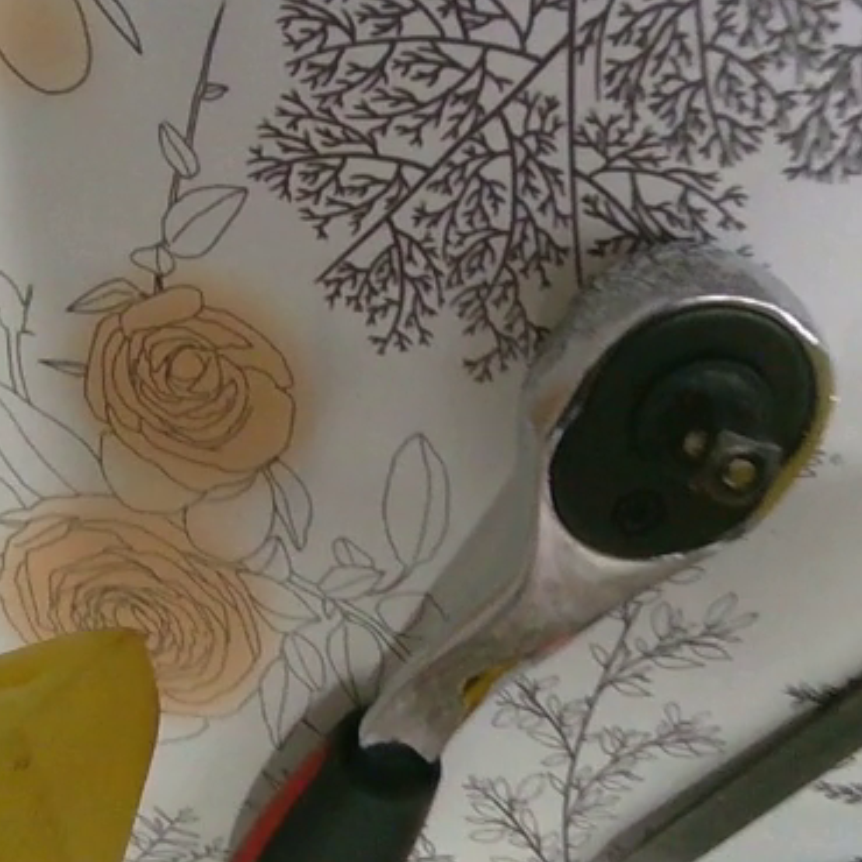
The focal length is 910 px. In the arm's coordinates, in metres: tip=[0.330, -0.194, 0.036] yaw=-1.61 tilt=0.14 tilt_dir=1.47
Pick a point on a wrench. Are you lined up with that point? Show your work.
Wrench: at (655, 453)
Spot straight below the gripper: (538, 607)
Gap right in the image ≈ 0.012 m
Gap up in the image ≈ 0.025 m
Image right, in the arm's axes = (cos(yaw), sin(yaw)) = (cos(-1.61), sin(-1.61)) = (-0.039, -0.999)
Image up, in the arm's axes = (-sin(yaw), cos(yaw)) = (0.999, -0.039)
Move = gap right × image right + gap up × image up = 0.012 × (-0.039, -0.999) + 0.025 × (0.999, -0.039) = (0.025, -0.013) m
Target = tip + move = (0.330, -0.194) + (0.025, -0.013) = (0.355, -0.207) m
Length of the move = √(0.025² + (-0.013)²) = 0.028 m
Lined up (within 0.02 m)? 0.028 ≥ 0.02, so no
